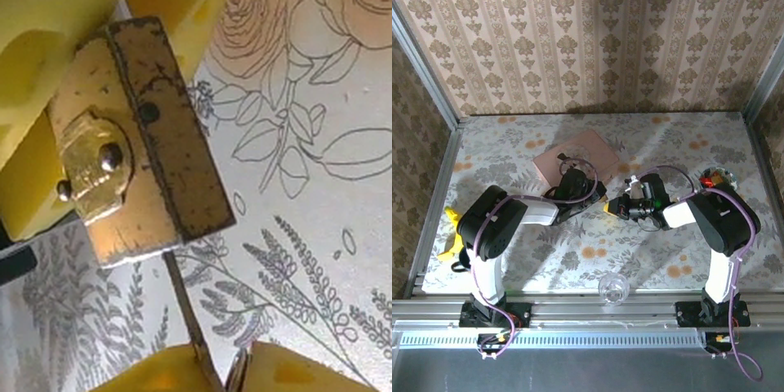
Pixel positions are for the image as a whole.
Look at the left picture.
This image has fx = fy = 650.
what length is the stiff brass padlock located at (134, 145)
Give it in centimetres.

approximately 2.5 centimetres

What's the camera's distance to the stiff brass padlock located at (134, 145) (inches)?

approximately 2.8 inches

